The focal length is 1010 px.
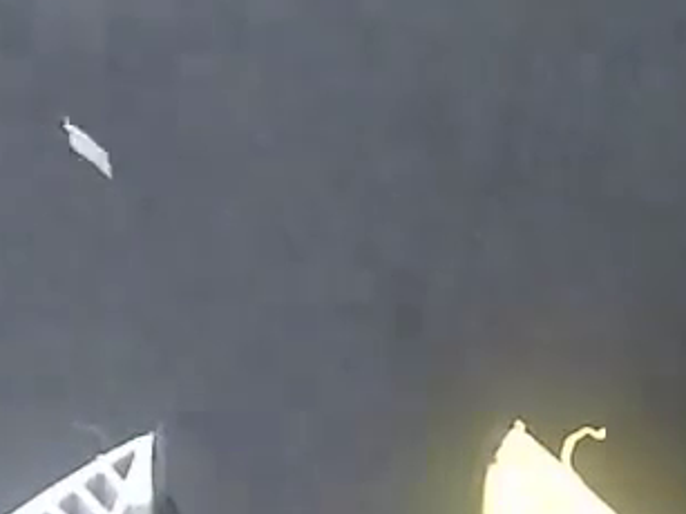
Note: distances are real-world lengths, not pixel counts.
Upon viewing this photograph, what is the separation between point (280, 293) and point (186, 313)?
17 mm

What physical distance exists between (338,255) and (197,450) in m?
0.043

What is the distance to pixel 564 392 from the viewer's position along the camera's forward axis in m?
0.179

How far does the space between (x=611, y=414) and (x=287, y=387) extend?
0.056 m

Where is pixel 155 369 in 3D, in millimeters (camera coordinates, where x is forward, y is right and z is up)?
(179, -34, -20)

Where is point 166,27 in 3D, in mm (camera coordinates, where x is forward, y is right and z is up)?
(187, -32, 42)

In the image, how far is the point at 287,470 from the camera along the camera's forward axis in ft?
0.581

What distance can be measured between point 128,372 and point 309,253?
3.9 cm

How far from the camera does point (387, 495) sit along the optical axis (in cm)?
17.7

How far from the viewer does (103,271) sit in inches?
7.15

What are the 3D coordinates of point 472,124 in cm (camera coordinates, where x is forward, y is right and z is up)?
(18.5, 2.3, 2.3)

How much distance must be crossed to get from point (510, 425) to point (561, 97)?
5.8cm

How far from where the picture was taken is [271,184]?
0.601 ft

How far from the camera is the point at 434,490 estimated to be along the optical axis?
0.579 ft

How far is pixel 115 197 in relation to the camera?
183mm

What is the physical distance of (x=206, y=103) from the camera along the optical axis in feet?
0.607

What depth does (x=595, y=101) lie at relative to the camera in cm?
18.5

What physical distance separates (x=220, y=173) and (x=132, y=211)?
17 millimetres
